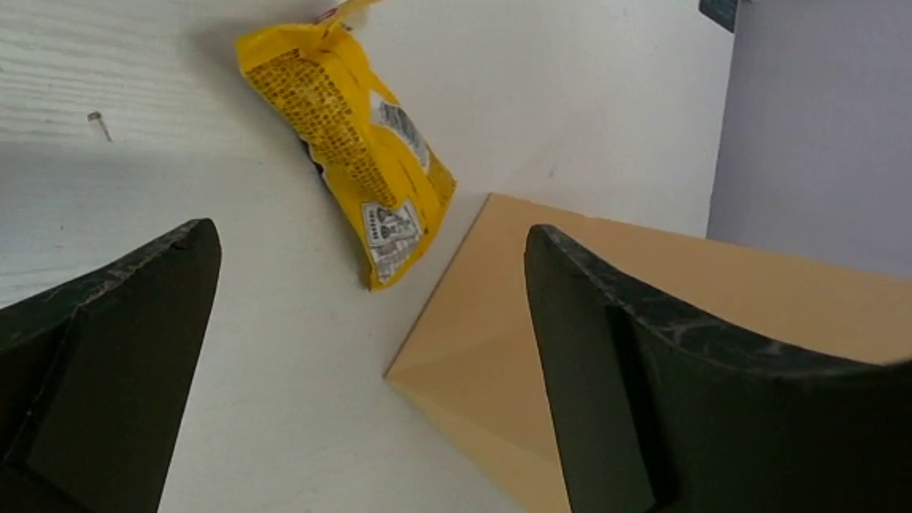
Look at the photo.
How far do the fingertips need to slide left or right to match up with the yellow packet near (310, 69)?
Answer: Left: 2.1 centimetres.
